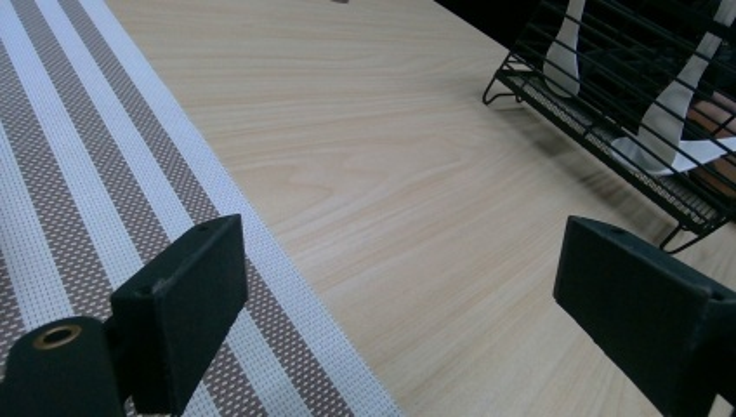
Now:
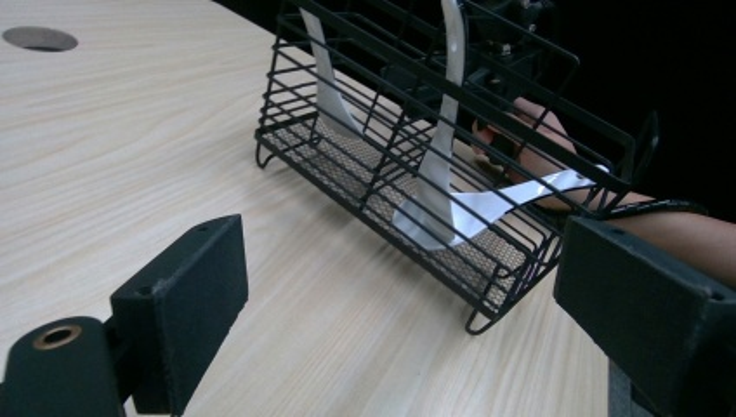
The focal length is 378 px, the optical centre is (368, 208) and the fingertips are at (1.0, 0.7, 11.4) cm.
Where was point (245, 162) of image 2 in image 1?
[474, 97]
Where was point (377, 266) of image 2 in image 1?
[582, 188]
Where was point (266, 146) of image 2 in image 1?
[504, 84]
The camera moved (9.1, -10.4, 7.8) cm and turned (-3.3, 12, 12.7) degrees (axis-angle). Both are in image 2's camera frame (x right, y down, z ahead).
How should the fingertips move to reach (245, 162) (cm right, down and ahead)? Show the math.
Same point in image 1: (474, 97)
Lens distortion: small
With the camera's turn undone = (474, 97) rotated by (3.3, -12, -12.7) degrees = (365, 65)
Parallax in x = 365 − 245 = 120 px
Pixels from centre = 365 − 368 = -3 px
Depth = (focal length × move right − pixels from centre × move ahead) / parallax = (378 × 9.1 − (-3) × 7.8) / 120 = (3439.8 − (-23.4)) / 120 = 3463.2 / 120 = 28.9 cm
Right of the camera = (x − centre x) × depth / focal length = (245 − 368) × 28.9 / 378 = -9.4 cm
Down from the camera = (y − centre y) × depth / focal length = (162 − 208) × 28.9 / 378 = -3.5 cm
Offset = (right, down, depth) − fingertips = (-9.4, -3.5, 28.9) − (1.0, 0.7, 11.4) = (-10.4, -4.2, 17.5) cm
Between the fingers? no
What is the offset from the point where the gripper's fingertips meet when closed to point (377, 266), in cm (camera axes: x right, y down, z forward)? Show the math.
Same point in image 1: (582, 188)
Lens distortion: small
With the camera's turn undone = (582, 188) rotated by (3.3, -12, -12.7) degrees = (478, 134)
Parallax in y = 134 − 266 = -132 px
Pixels from centre = 134 − 208 = -74 px
Depth = (focal length × move down − pixels from centre × move ahead) / parallax = (378 × (-10.4) − (-74) × 7.8) / (-132) = (-3931.2 − (-577.2)) / (-132) = -3354 / (-132) = 25.4 cm
Right of the camera = (x − centre x) × depth / focal length = (377 − 368) × 25.4 / 378 = 0.6 cm
Down from the camera = (y − centre y) × depth / focal length = (266 − 208) × 25.4 / 378 = 3.9 cm
Offset = (right, down, depth) − fingertips = (0.6, 3.9, 25.4) − (1.0, 0.7, 11.4) = (-0.4, 3.2, 14.0) cm
Between the fingers? no
